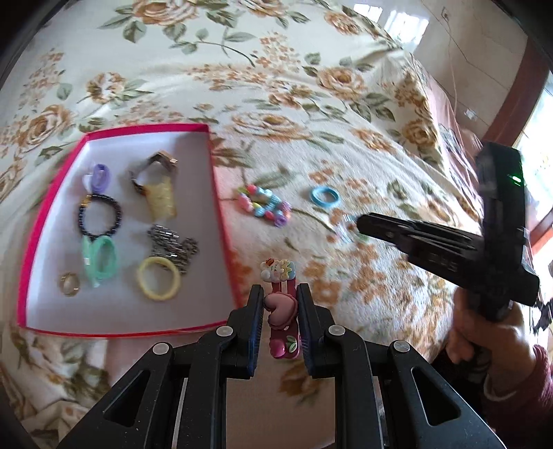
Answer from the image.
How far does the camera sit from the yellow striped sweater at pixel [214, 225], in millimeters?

Not in this picture.

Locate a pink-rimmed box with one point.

[198, 207]

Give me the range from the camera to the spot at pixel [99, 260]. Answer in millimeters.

136 mm.

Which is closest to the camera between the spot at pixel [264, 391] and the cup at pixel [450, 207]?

Cup not visible.

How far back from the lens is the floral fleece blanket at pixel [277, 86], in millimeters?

466 mm.

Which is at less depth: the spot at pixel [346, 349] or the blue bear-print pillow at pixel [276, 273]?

Not in the image.

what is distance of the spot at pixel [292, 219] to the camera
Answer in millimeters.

233 mm.

